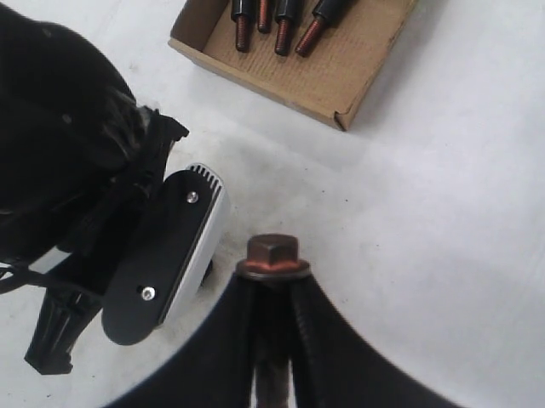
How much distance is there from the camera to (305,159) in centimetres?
31.9

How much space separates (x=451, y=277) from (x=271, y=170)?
14.8cm

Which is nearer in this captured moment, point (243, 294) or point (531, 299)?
point (243, 294)

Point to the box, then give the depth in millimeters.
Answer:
(358,64), 317 millimeters

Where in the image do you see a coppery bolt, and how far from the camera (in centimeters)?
(274, 253), 10.5 centimeters

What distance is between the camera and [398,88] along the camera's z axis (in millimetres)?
306

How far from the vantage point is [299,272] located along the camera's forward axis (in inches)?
4.20

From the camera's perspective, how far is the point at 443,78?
0.977 ft

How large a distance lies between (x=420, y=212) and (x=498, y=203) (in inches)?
1.90

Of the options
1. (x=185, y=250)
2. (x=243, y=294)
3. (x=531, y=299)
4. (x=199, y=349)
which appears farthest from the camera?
(x=531, y=299)

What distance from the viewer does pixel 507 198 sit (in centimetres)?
27.2

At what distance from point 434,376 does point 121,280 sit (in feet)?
0.675

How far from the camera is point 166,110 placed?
364mm

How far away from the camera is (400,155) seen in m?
0.298

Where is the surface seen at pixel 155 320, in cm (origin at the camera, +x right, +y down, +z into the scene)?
(-4.8, 5.5, 16.9)

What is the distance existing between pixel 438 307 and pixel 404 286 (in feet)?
0.078

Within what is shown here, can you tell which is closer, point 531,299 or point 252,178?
point 531,299

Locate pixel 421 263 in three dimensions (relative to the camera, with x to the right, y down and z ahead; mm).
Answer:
(99, 53, 281)

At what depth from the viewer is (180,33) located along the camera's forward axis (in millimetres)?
335
